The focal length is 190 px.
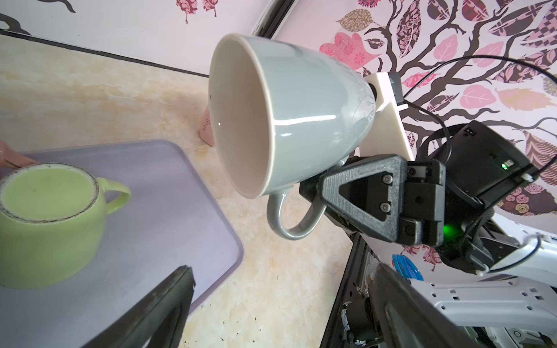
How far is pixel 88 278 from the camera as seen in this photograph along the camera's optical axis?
0.217 meters

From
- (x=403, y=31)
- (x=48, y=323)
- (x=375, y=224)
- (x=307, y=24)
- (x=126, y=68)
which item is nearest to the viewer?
(x=375, y=224)

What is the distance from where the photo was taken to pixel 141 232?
275 millimetres

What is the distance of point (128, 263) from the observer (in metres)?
0.246

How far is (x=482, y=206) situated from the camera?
0.645 ft

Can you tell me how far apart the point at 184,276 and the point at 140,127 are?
0.381 m

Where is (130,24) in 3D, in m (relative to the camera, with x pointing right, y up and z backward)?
(-0.349, 0.310, -0.452)

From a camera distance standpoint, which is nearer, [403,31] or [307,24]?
[403,31]

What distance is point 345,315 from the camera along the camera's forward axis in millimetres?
420

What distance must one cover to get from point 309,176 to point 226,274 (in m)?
0.273

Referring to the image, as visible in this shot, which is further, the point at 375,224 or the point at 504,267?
the point at 504,267

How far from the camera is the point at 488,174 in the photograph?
18.2 cm

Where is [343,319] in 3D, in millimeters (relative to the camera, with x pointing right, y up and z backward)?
(133, -306, -416)

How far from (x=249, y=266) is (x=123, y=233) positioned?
0.202 metres

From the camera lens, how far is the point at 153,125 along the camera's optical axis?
398 millimetres

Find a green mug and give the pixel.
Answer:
(45, 220)

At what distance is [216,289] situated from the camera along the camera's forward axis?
0.286 m

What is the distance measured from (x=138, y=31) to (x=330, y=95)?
1.932ft
